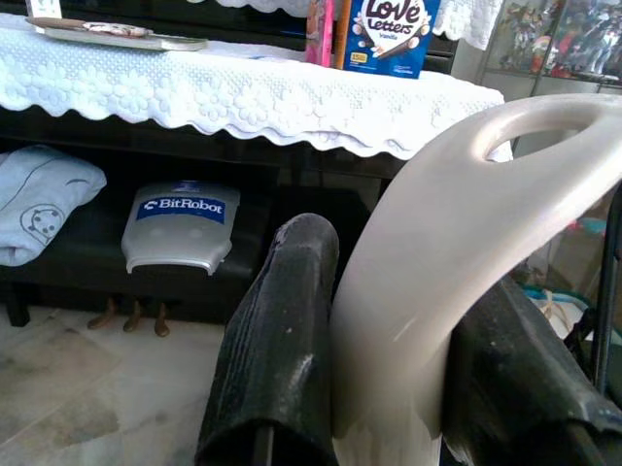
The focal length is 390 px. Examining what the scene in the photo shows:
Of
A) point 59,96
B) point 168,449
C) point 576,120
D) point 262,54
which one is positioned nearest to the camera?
point 576,120

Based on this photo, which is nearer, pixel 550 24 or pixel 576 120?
pixel 576 120

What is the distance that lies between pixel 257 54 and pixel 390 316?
0.741 metres

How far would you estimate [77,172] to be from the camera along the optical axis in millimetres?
737

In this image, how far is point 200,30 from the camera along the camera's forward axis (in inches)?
33.33

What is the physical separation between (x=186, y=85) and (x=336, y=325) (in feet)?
2.071

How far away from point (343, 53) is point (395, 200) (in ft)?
2.255

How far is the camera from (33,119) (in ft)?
2.054

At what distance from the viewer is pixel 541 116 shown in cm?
6.7

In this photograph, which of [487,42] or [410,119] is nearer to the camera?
[410,119]

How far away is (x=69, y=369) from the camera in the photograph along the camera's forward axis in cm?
97.1

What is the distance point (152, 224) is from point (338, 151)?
35.2cm

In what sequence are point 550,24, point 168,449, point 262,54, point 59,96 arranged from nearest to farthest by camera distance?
point 59,96 < point 262,54 < point 168,449 < point 550,24

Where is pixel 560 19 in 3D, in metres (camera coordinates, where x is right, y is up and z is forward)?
(0.696, 0.585, 1.076)

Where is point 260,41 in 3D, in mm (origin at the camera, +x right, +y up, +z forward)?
(-113, 412, 848)

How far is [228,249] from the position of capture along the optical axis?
695mm

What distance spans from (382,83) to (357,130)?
3.38 inches

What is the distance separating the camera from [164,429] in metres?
0.861

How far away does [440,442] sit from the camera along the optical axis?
7.0 centimetres

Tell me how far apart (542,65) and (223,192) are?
3.244 feet

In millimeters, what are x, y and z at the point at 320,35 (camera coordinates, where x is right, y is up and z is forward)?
(14, 326, 650)

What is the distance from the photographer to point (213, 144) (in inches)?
25.79

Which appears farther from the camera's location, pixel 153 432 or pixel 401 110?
pixel 153 432
